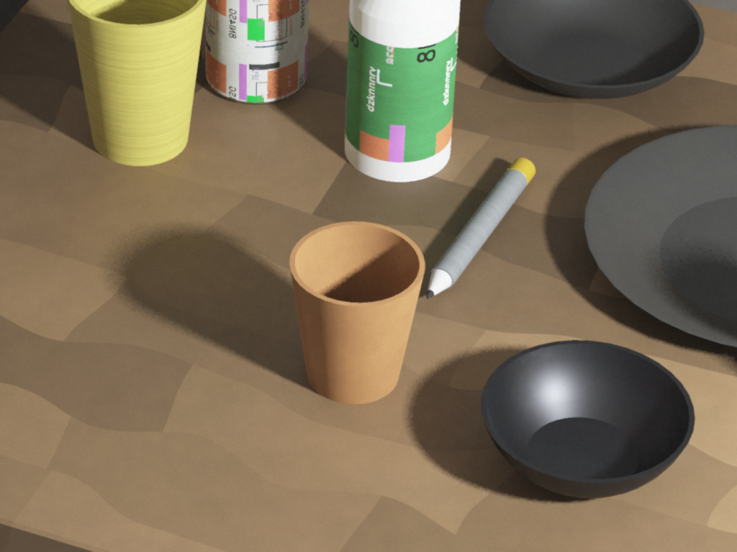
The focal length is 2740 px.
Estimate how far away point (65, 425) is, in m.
1.527
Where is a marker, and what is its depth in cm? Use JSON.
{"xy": [480, 226], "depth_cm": 165.6}
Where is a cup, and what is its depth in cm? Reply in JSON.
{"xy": [355, 333], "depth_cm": 150.6}
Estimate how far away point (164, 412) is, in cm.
153.9
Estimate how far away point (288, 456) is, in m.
1.514
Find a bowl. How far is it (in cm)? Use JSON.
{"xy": [595, 43], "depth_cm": 183.2}
